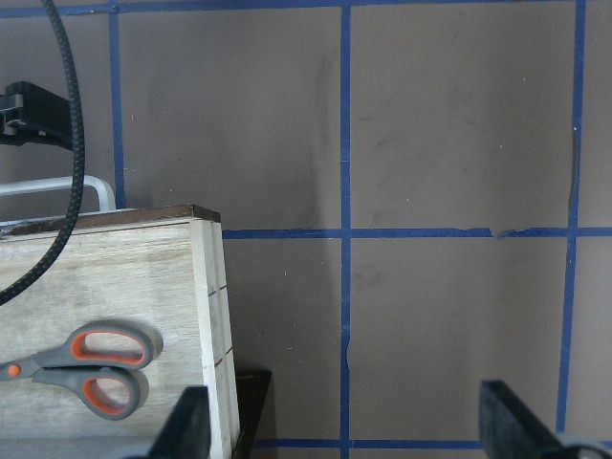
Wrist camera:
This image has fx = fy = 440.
how much further is the spot at [38, 343] than the spot at [491, 400] from the cam
Answer in cm.
Answer: 24.4
Could you estimate how far the spot at [111, 177] is from the camera, in cm?
Answer: 48.1
I need the actual distance from the spot at [38, 343] to the spot at [500, 235], not the on-screen one. Answer in cm.
Answer: 45.4
What is the distance between the camera and the spot at [293, 376], in cm?
Answer: 49.6
how far away is the spot at [500, 235] from the camera in this shot
Answer in cm.
Answer: 47.1
Camera distance of the spot at [392, 264], in cm?
Answer: 47.9
